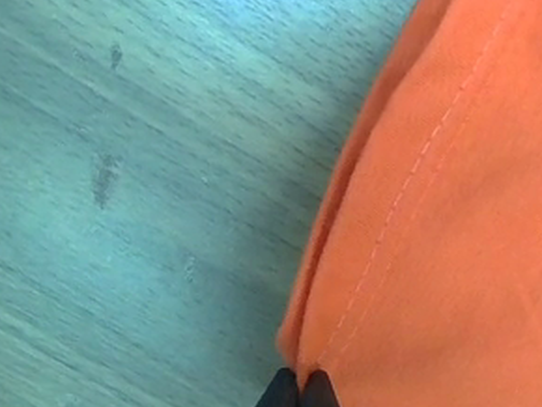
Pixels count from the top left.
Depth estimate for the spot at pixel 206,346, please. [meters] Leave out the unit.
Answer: 0.171
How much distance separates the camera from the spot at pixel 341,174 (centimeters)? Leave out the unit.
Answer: 16.3
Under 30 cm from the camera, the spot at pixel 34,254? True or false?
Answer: true
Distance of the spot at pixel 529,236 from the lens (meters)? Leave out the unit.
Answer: 0.158
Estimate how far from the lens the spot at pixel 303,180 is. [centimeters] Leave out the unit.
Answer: 16.3
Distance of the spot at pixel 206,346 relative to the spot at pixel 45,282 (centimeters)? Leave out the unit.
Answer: 3.9
